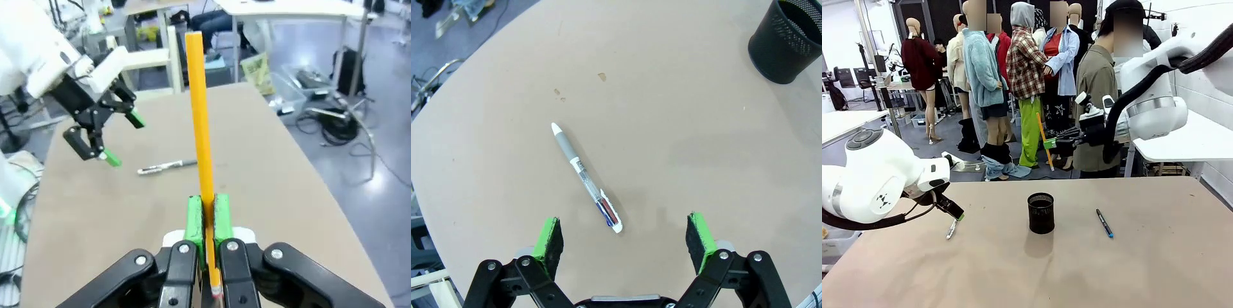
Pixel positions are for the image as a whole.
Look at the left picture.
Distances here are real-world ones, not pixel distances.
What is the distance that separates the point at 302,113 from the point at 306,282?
6.973 feet

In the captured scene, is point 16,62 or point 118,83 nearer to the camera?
point 16,62

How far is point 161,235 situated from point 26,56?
0.35m

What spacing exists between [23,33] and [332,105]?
2.18 m

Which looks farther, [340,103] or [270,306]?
[340,103]

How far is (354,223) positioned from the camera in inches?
51.91

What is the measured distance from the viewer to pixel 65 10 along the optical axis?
5.978 ft

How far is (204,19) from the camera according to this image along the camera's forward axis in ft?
8.73

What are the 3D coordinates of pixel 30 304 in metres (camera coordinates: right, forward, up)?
(-0.292, 0.327, -0.252)

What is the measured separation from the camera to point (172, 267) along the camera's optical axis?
0.09m

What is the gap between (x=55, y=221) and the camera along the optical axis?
1.490 ft

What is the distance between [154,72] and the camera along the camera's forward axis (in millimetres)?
2830

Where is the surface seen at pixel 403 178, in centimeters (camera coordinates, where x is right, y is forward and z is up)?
(136.1, 148.4, -16.9)

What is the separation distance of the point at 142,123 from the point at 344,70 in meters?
2.32

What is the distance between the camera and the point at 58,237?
1.403 feet

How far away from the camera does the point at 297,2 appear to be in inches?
67.27

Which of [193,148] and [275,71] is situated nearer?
[193,148]
